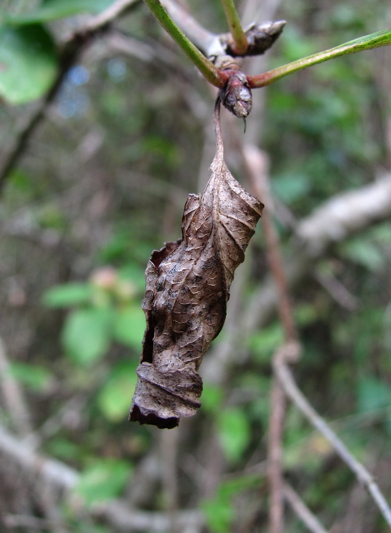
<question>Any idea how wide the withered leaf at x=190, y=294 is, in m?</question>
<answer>0.013 metres.</answer>
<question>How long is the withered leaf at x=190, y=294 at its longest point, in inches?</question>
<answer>2.1 inches.</answer>
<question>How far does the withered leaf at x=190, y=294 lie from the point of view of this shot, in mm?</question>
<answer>111 millimetres.</answer>
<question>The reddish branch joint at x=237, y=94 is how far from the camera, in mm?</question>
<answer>105 millimetres.</answer>
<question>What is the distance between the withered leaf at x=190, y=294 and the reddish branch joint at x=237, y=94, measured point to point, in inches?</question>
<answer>1.3 inches.</answer>
